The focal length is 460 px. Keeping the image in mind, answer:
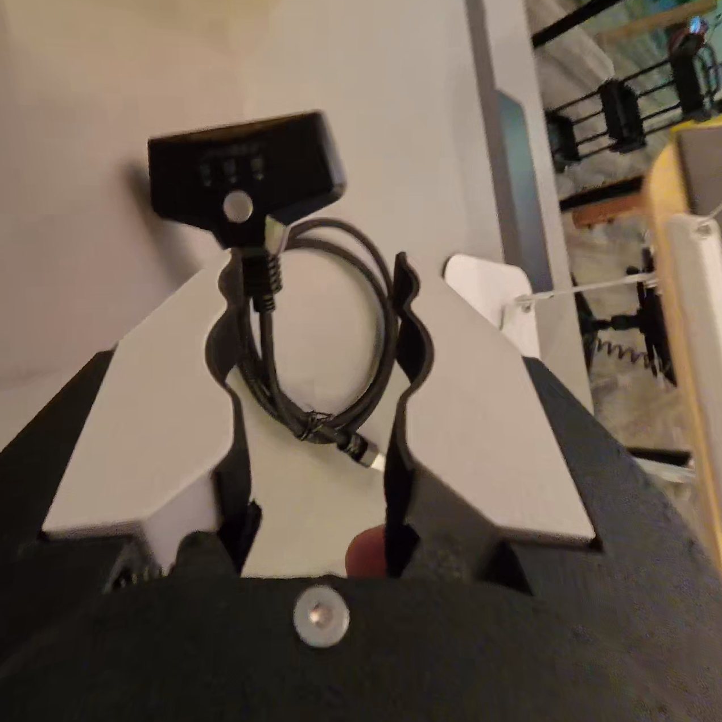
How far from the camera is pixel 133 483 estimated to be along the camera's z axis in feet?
0.221

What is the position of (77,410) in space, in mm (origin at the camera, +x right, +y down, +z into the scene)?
(-49, 8, 77)

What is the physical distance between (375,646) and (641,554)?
38 mm

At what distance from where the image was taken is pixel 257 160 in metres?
0.191

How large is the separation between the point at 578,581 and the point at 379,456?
0.773ft

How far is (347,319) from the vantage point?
0.320m

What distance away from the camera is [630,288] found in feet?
10.548

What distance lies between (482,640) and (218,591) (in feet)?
0.094

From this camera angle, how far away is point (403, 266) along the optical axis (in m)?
0.125

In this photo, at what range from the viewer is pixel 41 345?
0.603ft

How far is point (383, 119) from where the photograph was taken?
0.366m

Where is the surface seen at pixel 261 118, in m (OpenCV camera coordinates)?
(-0.064, -0.158, 0.273)

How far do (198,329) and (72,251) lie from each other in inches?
5.66

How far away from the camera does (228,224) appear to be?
0.205m

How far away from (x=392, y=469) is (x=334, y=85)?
0.336 metres

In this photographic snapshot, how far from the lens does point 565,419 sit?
3.33 inches

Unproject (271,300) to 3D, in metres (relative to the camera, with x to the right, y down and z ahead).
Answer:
(-0.046, -0.032, 0.228)

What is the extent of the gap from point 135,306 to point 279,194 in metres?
0.090
